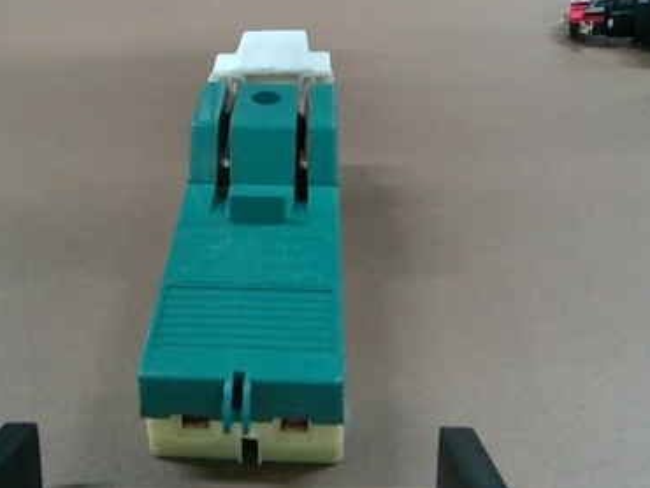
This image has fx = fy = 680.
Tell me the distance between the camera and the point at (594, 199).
24.6 cm
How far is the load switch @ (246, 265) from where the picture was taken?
16.5 cm
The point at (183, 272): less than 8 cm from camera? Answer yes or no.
No
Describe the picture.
A green electrical knife switch with a white end and cream base lies on a plain brownish surface, with a red and black object at the top right corner and dark gripper tips at the bottom edge.
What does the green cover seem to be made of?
Hard plastic
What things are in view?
A green, white and cream switch-like device, a partly visible red and black object, and two dark gripper tips on a brownish surface.
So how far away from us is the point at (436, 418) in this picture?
17.0 cm
